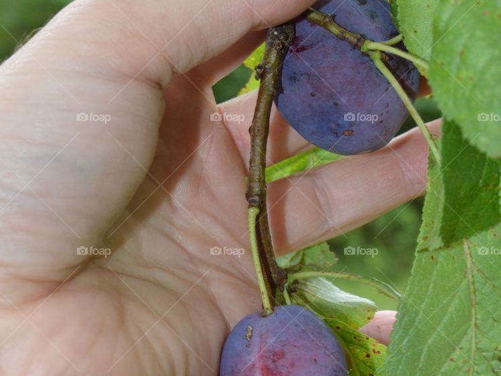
Measure the plum stem near 407,104 for me, longest side. Roughly is fine. Tell me briefly. I'd say 3 centimetres.
